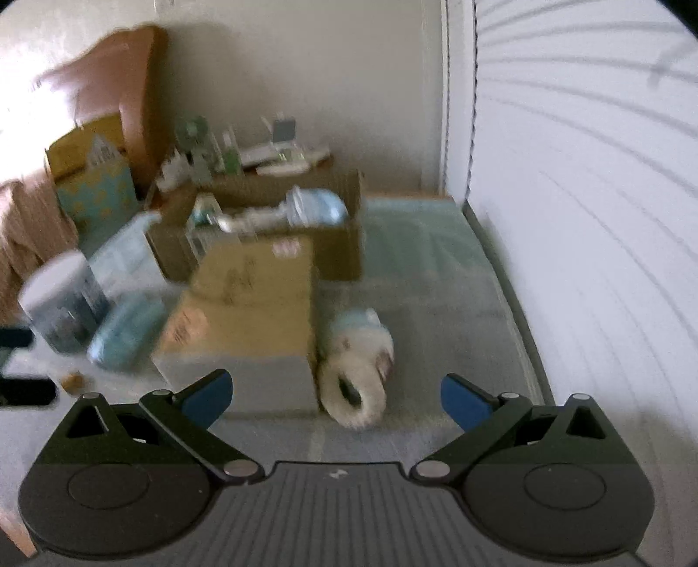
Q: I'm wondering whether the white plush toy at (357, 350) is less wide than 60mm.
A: Yes
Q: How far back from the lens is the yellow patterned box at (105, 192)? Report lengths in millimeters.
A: 732mm
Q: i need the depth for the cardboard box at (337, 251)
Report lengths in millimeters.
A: 283mm
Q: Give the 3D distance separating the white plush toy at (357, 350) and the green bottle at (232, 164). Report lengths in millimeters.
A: 773mm
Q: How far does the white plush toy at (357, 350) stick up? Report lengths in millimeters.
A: 41mm
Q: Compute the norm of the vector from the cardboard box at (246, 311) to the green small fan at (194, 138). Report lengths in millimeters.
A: 772mm
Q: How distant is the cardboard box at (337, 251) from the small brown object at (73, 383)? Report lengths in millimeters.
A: 280mm
